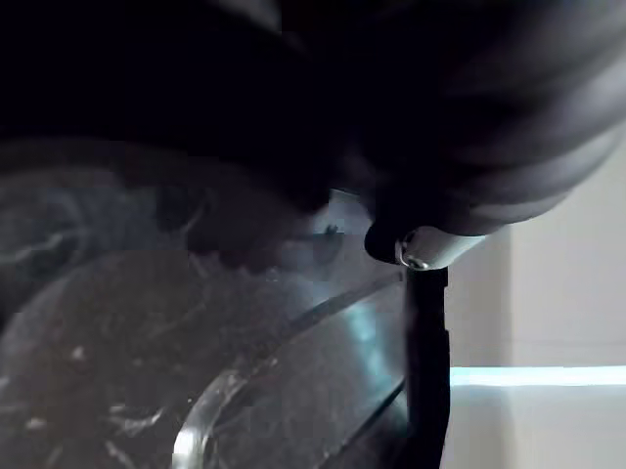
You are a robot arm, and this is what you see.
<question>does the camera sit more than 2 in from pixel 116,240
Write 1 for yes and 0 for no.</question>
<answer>1</answer>
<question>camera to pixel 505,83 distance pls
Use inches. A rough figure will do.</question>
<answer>2 in</answer>
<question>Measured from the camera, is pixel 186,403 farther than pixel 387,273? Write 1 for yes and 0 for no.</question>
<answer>0</answer>
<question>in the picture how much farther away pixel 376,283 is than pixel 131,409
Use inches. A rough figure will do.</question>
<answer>3 in</answer>
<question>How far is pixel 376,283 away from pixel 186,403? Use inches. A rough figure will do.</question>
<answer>4 in</answer>
